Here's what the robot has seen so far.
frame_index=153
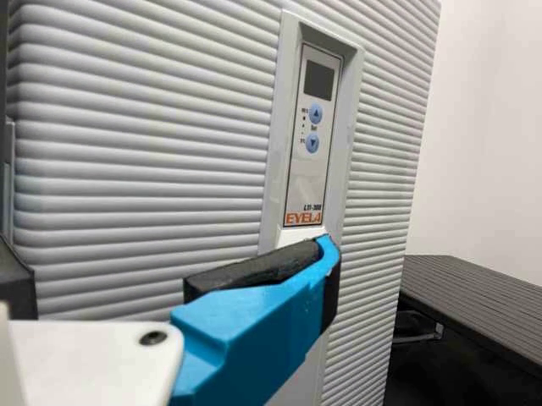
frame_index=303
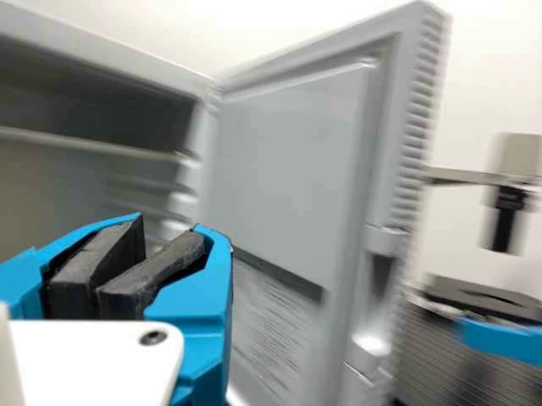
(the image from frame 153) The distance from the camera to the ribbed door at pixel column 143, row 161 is 0.170 m.
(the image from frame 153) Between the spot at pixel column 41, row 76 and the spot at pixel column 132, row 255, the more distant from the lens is the spot at pixel column 132, row 255.
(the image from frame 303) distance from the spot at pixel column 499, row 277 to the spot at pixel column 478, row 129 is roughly 0.330 m
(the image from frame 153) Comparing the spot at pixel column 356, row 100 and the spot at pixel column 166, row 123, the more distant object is the spot at pixel column 356, row 100.
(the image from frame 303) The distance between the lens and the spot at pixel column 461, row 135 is 0.847 m.
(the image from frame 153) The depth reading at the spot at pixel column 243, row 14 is 0.192 m.
